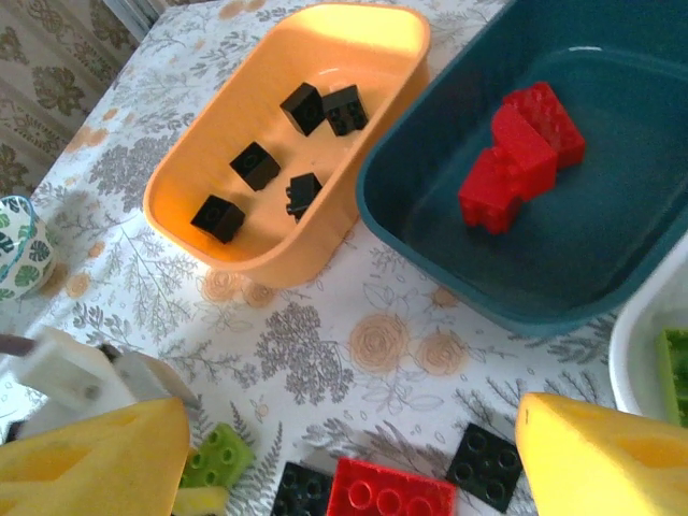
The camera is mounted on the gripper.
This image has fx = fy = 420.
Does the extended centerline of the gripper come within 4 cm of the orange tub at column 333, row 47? no
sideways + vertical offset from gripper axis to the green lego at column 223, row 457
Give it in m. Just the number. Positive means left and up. [+0.079, -0.154]
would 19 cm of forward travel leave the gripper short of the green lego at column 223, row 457 no
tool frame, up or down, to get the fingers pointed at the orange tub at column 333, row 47 up
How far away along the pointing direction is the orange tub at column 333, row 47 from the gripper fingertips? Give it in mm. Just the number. 365
